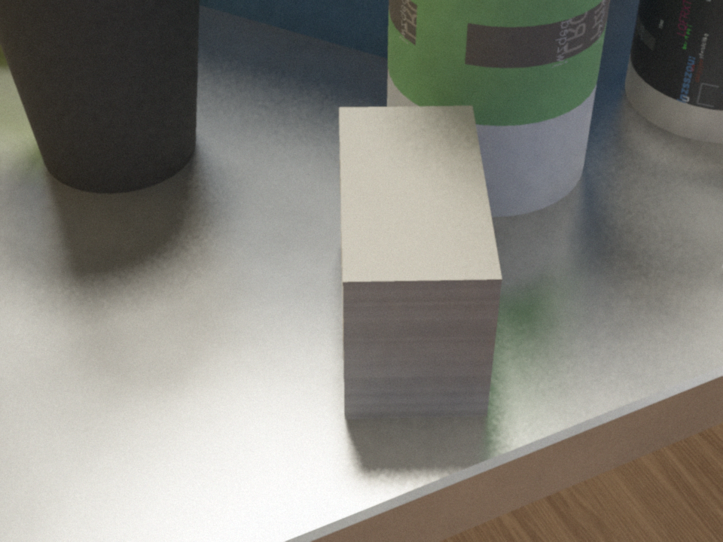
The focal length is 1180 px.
Query: Say which is more distant from the camera: the block at (416, 263) or point (251, 1).
Result: point (251, 1)
Query: nearer the camera? point (34, 397) or point (603, 62)
Result: point (34, 397)
Query: How far into the scene is point (0, 459), counting from the camera in metres? Roughly is fine.
Result: 0.35
Query: Are the camera and point (151, 78) separated by more than 0.5 meters?
Result: no
Query: Give me the range from the camera to point (92, 302). Give it in metres. Roughly is fine.
Result: 0.40
Query: Is the camera more than 1 meter away from point (117, 173)?
Result: no
Query: Distance between the block at (416, 263) and point (117, 173) please
Give it in metres. Roughly is fine.
Result: 0.15
